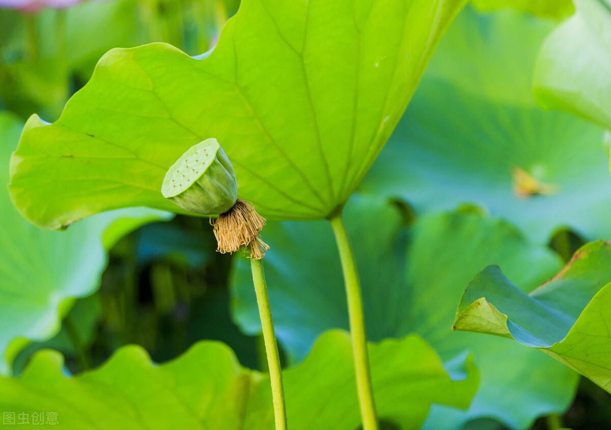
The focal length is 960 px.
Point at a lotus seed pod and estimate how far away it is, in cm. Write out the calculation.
Location: (202, 180)
Edge pixels: (174, 204), (227, 158)
Span in the image = sqrt((227 - 174)^2 + (204 - 158)^2) = 70 px
Physical span: about 6.1 cm
Depth = focal length * physical span / span in the image = 960 * 6.1 / 70 = 83.7 cm
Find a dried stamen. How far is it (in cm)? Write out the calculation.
Location: (240, 231)
Edge pixels: (226, 211), (260, 258)
Span in the image = sqrt((260 - 226)^2 + (258 - 211)^2) = 58 px
Physical span: about 5.2 cm
Depth = focal length * physical span / span in the image = 960 * 5.2 / 58 = 86.1 cm
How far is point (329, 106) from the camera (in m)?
1.027
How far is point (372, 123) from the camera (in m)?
1.047
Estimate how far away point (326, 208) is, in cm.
110.3
